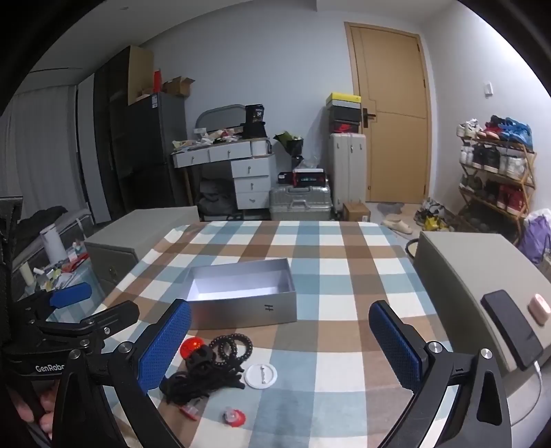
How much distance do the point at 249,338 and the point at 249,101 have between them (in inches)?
89.21

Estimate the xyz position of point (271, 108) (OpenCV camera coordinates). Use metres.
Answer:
(-0.101, -1.351, 1.889)

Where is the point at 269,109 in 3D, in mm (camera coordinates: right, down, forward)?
(-123, -1338, 1898)

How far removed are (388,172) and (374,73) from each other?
1.14 m

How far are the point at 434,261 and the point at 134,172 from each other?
8.643ft

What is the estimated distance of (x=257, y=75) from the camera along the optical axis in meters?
1.73

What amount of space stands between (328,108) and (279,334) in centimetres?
199.8

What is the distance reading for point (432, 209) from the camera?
5.459 ft

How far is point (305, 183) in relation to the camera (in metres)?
1.54

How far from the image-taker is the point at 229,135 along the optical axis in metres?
1.78

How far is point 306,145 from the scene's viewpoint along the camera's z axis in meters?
2.04

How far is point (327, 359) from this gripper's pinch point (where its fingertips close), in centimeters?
18.7

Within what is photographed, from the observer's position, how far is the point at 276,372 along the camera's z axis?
0.24 m

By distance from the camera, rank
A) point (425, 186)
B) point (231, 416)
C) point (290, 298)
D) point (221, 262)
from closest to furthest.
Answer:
1. point (231, 416)
2. point (290, 298)
3. point (221, 262)
4. point (425, 186)

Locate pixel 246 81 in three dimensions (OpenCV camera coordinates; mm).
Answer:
(-369, -1670, 1763)

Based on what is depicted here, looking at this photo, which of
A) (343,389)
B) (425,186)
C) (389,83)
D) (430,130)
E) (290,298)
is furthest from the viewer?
(425,186)

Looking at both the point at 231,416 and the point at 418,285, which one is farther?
the point at 418,285

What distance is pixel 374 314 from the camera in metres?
0.10

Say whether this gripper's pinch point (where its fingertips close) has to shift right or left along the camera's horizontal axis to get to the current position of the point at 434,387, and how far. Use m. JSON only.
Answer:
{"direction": "right", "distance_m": 0.047}

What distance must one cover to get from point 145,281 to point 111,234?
384 mm

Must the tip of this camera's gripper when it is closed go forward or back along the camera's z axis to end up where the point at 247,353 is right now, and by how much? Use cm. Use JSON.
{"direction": "forward", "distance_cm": 13.3}

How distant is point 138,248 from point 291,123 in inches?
76.76

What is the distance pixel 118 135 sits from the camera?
1.72m

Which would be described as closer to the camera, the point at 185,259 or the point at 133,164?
the point at 185,259

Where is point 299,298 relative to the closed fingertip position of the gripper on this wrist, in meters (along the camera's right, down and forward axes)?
(0.031, 0.069, 0.241)

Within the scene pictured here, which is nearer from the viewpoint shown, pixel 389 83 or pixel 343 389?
pixel 343 389

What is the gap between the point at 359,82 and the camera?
1640 millimetres
